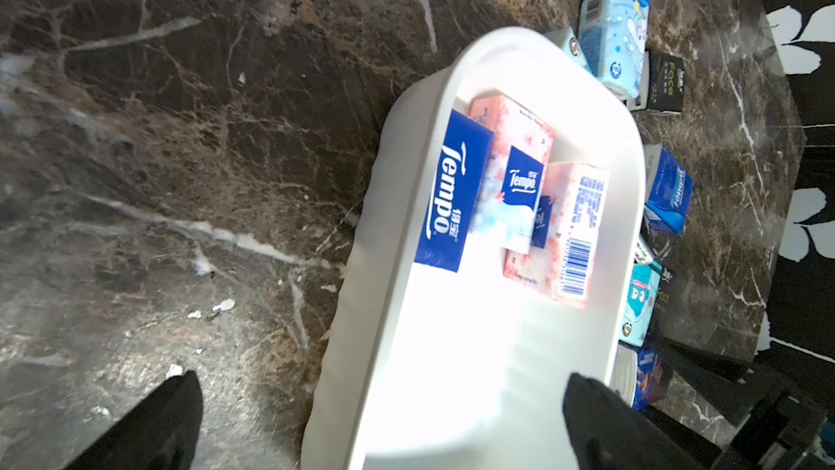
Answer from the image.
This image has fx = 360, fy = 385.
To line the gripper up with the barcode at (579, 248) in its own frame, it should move 0.105 m to the right and 0.028 m down.
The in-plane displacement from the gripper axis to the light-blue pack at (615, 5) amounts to 0.159 m to the right and 0.083 m up.
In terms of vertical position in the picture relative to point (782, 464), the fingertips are further up.
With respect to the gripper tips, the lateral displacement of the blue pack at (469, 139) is 0.039 m to the right.
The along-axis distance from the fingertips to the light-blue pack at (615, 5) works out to 0.219 m.
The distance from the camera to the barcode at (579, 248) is 0.199 m.
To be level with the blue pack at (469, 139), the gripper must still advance 0.106 m.
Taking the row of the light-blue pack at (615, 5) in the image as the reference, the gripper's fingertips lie below it.
